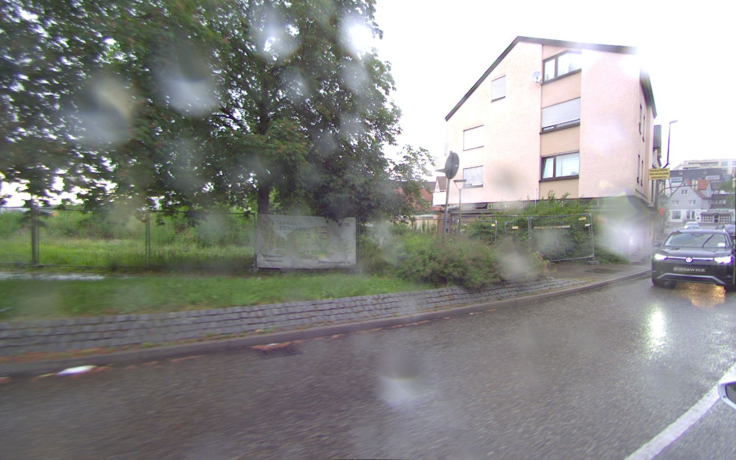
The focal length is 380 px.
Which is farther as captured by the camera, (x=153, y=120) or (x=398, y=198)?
(x=398, y=198)

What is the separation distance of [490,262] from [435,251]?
1.33 m

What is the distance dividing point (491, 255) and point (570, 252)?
32.9ft

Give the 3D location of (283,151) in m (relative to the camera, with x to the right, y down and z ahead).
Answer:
(-2.27, -2.02, 9.78)

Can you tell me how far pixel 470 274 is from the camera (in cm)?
803

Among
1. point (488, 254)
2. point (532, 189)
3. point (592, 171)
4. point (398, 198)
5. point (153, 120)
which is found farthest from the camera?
point (532, 189)

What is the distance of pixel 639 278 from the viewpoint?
12.2 metres

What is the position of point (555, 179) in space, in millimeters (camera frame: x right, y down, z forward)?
(10414, -2895, 21265)

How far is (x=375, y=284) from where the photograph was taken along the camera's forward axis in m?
7.40

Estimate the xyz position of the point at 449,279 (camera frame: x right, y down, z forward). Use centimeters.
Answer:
(168, 96, 809)

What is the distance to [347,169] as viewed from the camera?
40.5ft

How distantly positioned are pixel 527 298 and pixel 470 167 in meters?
20.0

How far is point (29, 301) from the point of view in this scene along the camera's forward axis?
484 cm

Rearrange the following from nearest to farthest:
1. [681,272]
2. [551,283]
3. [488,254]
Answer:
[488,254], [551,283], [681,272]

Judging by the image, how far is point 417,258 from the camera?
8.05 metres

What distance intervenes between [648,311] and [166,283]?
888 cm

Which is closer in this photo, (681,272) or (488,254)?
(488,254)

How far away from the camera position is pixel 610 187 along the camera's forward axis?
18.6m

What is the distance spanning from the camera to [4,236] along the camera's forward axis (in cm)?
1694

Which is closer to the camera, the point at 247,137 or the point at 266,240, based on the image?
the point at 247,137

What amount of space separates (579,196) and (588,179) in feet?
3.33

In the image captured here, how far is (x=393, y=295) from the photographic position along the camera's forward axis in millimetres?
6891

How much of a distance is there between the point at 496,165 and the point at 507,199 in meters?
2.42
